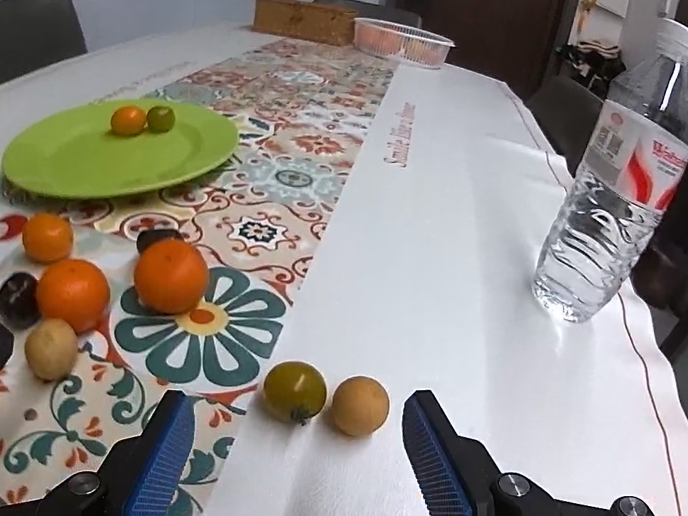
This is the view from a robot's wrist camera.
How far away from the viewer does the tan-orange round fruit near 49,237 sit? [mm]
The depth is 234 millimeters.
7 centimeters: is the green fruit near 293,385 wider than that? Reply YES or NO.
NO.
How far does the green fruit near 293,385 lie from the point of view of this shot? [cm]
Maybe 18.2 centimeters.
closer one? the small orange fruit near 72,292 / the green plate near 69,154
The small orange fruit is nearer.
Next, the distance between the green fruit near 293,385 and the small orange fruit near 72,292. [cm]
It's about 11.4 centimeters.
